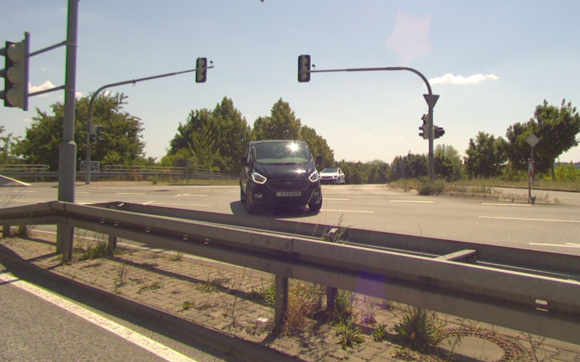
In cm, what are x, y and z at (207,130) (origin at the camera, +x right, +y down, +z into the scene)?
(-779, -479, 4435)

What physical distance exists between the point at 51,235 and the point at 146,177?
2537cm

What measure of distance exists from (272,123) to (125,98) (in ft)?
44.6

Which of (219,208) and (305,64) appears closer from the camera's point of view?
(219,208)

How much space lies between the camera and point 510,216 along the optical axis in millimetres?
10627

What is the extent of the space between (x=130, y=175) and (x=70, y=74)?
89.2ft

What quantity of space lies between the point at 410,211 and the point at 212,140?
33404 millimetres

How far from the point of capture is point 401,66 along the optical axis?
66.7 feet

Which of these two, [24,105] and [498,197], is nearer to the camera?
[24,105]

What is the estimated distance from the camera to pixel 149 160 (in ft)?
117

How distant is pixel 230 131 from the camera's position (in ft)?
151

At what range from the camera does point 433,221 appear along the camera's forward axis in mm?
10066

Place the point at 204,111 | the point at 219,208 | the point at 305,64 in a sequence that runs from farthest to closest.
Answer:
the point at 204,111, the point at 305,64, the point at 219,208

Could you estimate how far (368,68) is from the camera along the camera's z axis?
20888 millimetres

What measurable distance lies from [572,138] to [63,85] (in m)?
44.8

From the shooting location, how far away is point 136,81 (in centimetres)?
2659

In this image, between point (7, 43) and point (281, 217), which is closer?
point (7, 43)

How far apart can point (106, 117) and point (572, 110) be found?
40.8 metres

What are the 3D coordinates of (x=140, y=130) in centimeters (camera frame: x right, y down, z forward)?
(-1148, -387, 3649)

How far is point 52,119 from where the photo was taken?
110ft

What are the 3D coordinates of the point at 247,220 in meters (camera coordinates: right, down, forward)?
(-0.97, 0.89, 10.98)

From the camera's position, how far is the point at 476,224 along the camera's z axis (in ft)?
31.3

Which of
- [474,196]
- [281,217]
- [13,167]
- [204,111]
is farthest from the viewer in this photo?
[204,111]
